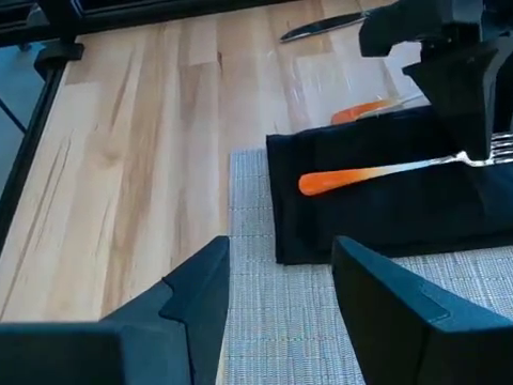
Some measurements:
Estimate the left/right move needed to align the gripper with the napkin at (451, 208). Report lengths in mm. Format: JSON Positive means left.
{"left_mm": -129}
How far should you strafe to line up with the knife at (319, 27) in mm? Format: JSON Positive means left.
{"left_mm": -64}
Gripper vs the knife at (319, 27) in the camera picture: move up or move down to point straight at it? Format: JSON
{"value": "up"}
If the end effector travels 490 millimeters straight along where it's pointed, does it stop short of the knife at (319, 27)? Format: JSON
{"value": false}
